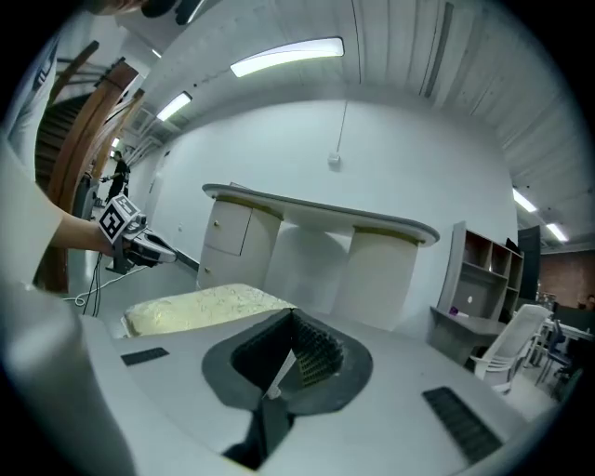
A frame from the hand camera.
Find the distance between pixel (300, 296) and the camera.
It's about 96.4 centimeters away.
Estimate the distance between the camera and pixel (191, 152).
Looks like 174.2 centimeters.
What's the distance to pixel (273, 225) from the camera position?
The camera is 71.1 centimeters from pixel (273, 225).
Of the two, pixel (297, 169) and pixel (386, 169), which is closest to the camera?
That would be pixel (386, 169).
